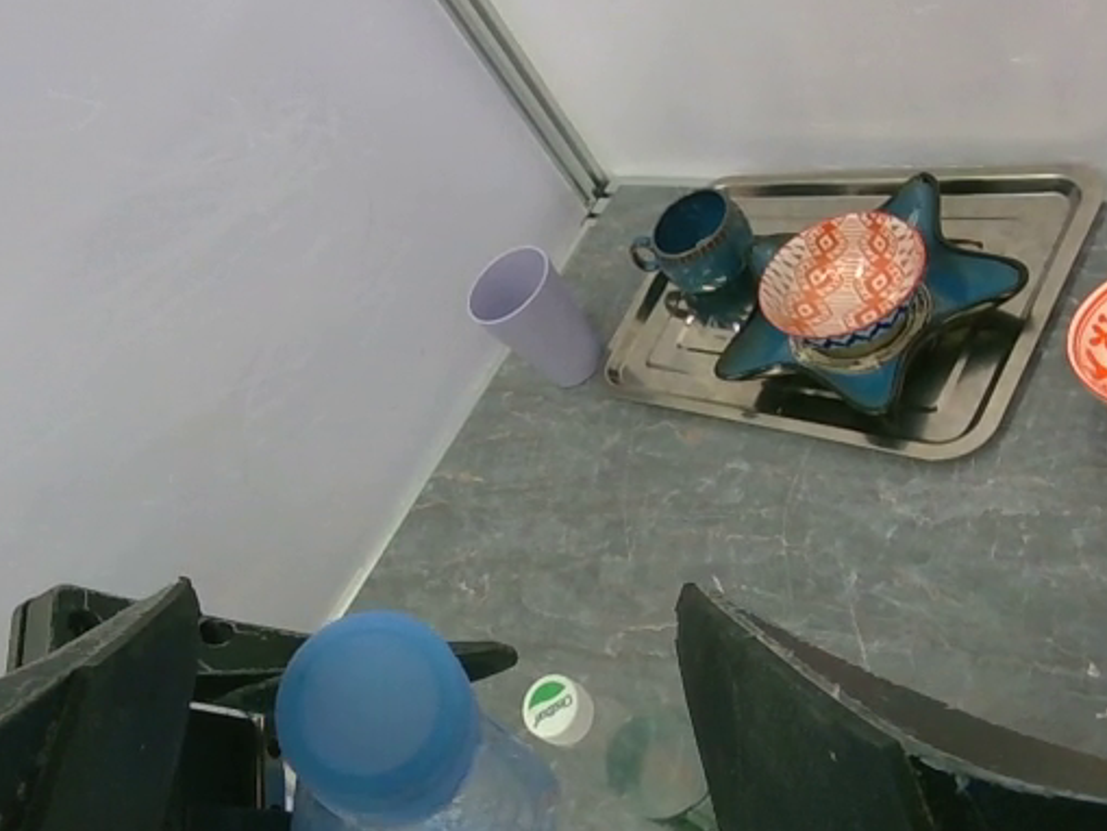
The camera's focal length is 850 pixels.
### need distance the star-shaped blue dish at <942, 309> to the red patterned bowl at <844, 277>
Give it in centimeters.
8.7 cm

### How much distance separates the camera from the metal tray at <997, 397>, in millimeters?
575 mm

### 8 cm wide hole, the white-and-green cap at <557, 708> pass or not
yes

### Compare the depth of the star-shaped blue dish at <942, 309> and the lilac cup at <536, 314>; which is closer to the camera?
the star-shaped blue dish

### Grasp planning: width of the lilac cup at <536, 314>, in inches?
2.9 in

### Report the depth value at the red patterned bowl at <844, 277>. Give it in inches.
26.4 in

